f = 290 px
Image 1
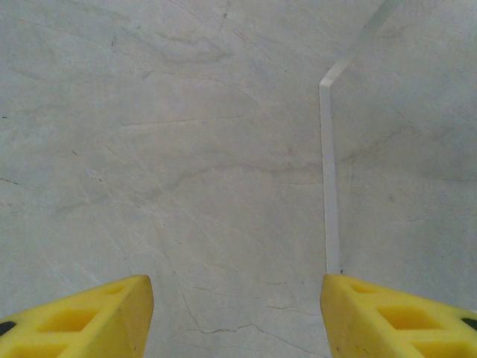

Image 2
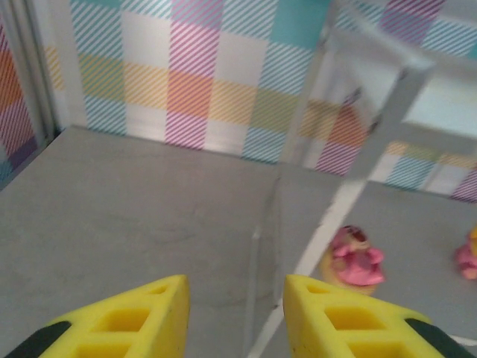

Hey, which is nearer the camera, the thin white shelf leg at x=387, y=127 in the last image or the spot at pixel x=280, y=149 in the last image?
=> thin white shelf leg at x=387, y=127 in the last image
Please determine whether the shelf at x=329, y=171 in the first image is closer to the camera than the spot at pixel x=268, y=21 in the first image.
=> Yes.
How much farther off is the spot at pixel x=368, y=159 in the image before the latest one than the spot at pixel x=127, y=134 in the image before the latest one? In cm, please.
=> 5.0
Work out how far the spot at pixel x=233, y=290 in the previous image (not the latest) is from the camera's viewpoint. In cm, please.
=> 20.5
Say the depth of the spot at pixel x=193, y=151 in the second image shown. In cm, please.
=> 65.4
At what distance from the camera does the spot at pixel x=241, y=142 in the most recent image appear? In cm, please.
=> 65.4
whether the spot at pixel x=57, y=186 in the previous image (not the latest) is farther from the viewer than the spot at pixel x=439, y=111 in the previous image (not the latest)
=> No.
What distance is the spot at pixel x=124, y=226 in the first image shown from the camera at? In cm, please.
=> 20.2
